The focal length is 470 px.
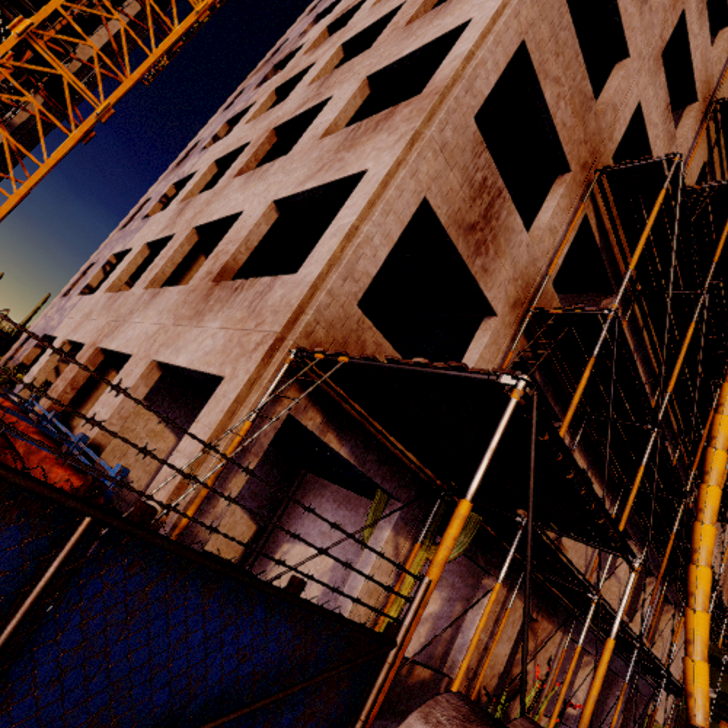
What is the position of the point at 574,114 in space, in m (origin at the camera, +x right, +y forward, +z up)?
(4.41, 10.29, 5.24)

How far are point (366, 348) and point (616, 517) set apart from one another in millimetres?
12641

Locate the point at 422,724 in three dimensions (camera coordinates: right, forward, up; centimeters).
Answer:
(31, 239, -191)

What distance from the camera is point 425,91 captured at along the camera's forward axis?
26.4 ft

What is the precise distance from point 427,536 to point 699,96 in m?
16.6

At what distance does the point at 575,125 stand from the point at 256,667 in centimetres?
1165

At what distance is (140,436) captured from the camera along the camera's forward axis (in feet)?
40.5

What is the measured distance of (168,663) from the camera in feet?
5.83

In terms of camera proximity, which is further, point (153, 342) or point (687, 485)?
point (687, 485)

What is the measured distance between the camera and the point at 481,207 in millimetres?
8384

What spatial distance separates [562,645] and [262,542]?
941cm

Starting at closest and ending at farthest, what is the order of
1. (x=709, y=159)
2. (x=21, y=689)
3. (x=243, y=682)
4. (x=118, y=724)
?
(x=21, y=689) < (x=118, y=724) < (x=243, y=682) < (x=709, y=159)

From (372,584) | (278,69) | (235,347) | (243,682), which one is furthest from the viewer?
(278,69)

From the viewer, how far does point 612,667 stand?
1602cm

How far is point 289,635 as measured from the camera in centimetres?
218

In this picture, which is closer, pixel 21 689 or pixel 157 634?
pixel 21 689

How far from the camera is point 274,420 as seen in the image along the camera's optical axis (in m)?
4.44

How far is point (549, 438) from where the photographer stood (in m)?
3.86

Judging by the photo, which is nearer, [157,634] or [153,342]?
[157,634]

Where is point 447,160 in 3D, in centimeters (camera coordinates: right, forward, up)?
(132, 767, 322)

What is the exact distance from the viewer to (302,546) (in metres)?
14.3

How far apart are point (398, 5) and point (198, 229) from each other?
27.5 ft

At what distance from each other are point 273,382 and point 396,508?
320cm
